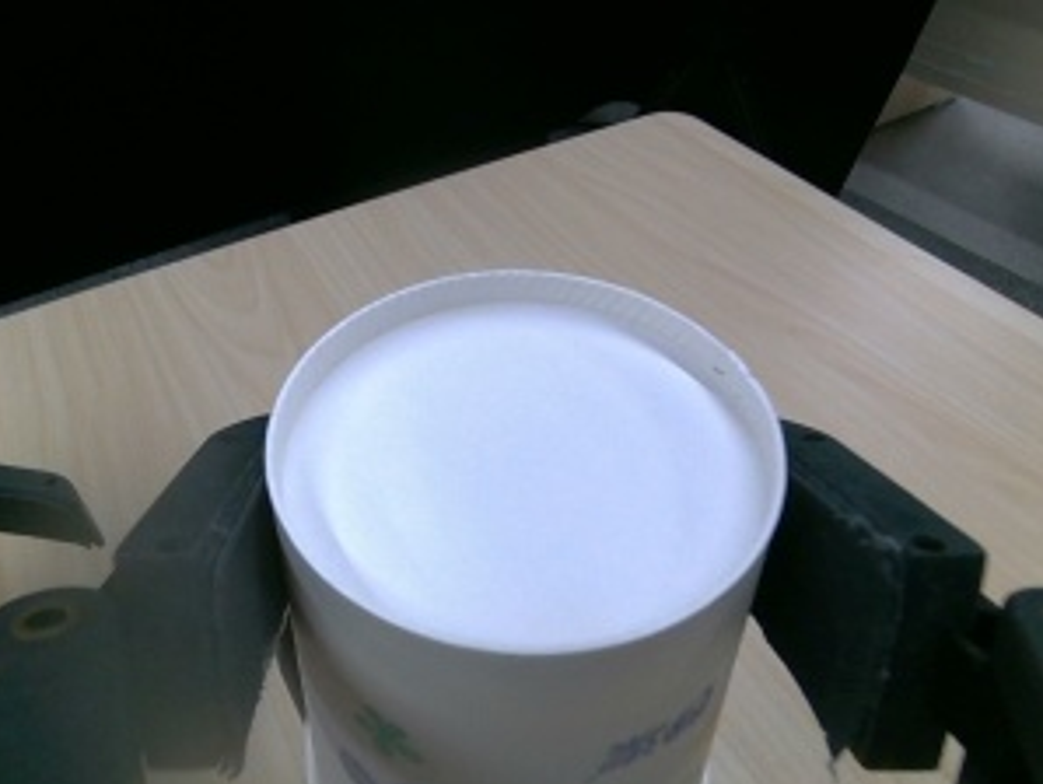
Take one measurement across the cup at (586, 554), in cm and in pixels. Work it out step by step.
Real span: about 4.5 cm
Edge pixels: (285, 554), (761, 554)
Span in the image = 761 - 285 = 476 px
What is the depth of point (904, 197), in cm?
161.5
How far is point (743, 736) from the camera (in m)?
0.25
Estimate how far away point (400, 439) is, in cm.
8.5
